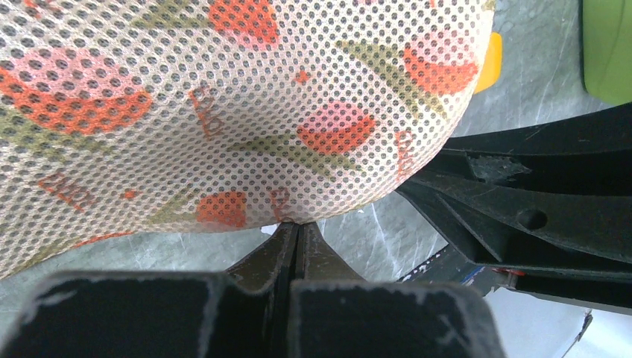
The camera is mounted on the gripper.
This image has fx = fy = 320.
Do you know how far the fingertips are from the yellow block? Measure in cm.
20.2 centimetres.
